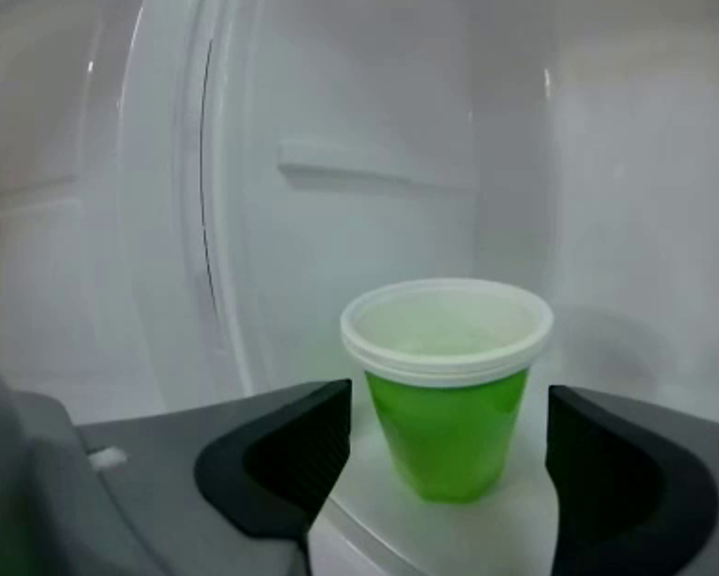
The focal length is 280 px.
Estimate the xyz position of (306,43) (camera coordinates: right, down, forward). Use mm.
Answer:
(-33, -113, 108)

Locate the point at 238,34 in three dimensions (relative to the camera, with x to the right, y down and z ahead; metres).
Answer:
(-0.061, -0.104, 0.094)

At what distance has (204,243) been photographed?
12.1 centimetres

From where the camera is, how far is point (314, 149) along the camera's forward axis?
125 millimetres

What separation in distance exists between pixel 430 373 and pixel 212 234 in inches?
4.06

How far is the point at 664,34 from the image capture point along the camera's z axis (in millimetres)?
56

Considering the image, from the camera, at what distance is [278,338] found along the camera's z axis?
0.13m

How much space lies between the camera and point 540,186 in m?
0.15

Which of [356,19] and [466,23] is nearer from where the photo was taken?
[356,19]

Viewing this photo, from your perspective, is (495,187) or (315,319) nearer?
(315,319)

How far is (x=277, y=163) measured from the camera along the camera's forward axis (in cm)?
11.9

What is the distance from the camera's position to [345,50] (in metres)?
0.12

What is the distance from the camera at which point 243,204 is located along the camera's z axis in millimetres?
116

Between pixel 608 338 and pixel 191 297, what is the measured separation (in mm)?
226

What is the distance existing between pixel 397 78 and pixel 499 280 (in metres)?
0.15

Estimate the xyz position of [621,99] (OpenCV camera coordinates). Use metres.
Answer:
(0.144, -0.109, 0.091)

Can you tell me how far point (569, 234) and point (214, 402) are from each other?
218mm

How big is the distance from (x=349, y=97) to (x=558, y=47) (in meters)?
0.14

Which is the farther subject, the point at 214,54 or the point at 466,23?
the point at 466,23

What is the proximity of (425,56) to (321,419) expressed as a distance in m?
0.20

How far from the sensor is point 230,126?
10.5cm
